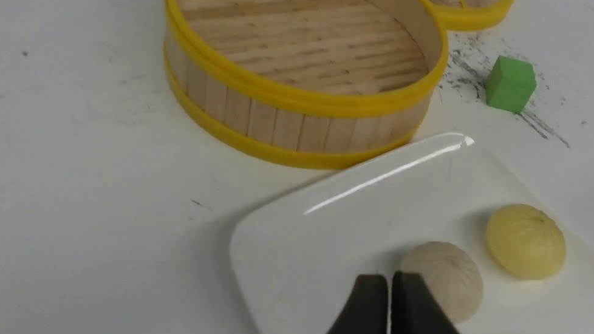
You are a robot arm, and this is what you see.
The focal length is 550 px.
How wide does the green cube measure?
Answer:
0.043 m
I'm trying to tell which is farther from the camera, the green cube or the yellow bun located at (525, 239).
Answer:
the green cube
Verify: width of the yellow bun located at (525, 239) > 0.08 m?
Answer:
no
